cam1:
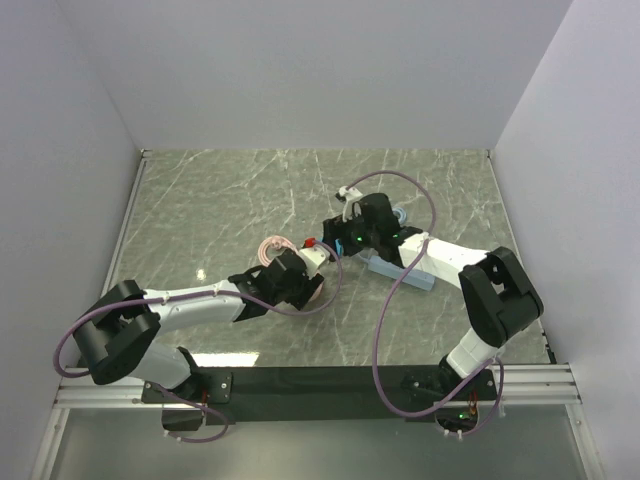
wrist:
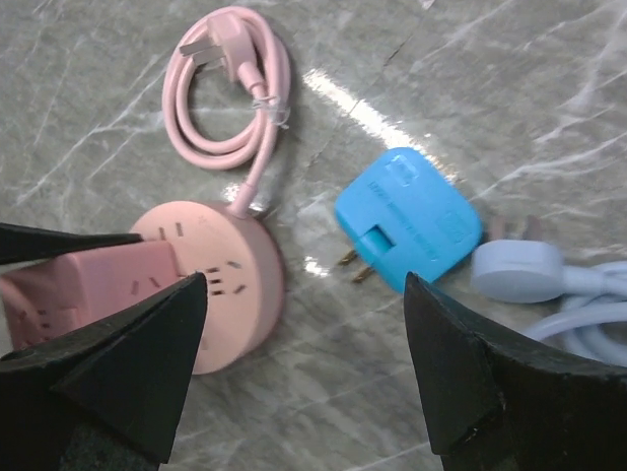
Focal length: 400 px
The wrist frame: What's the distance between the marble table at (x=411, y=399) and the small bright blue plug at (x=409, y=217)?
about 0.097 meters

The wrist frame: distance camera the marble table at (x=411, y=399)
about 0.210 meters

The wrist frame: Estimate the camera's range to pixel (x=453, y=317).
about 0.099 meters

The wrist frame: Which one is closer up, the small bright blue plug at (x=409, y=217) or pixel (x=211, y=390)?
the small bright blue plug at (x=409, y=217)

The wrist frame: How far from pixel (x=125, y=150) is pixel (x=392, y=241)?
about 0.211 meters

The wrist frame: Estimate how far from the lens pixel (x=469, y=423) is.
about 0.083 meters

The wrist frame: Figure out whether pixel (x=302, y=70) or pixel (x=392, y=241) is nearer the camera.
pixel (x=392, y=241)

